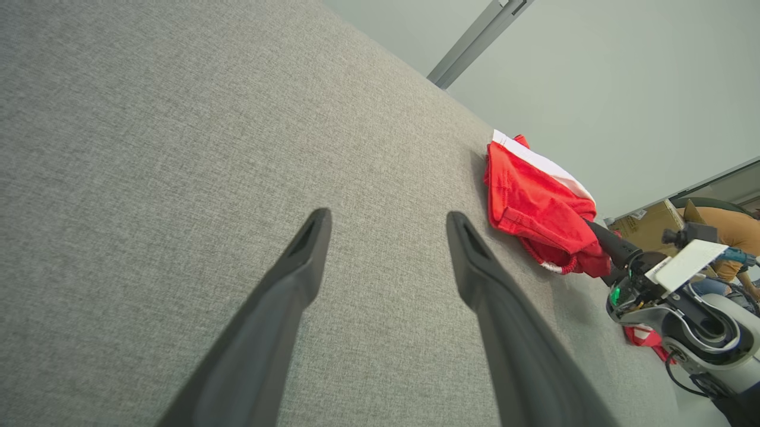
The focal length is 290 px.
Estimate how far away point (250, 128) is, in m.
0.198
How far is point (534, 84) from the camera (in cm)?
70.1
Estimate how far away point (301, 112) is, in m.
0.230
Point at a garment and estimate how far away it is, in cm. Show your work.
Position in the image: (534, 207)
Opposite edges: (487, 165), (610, 264)
Size in pixels = sqrt((610 - 487)**2 + (264 - 165)**2) = 158 px
True size ~ 17.6 cm
Depth = focal length * true size / size in pixels = 290 * 17.6 / 158 = 32.3 cm
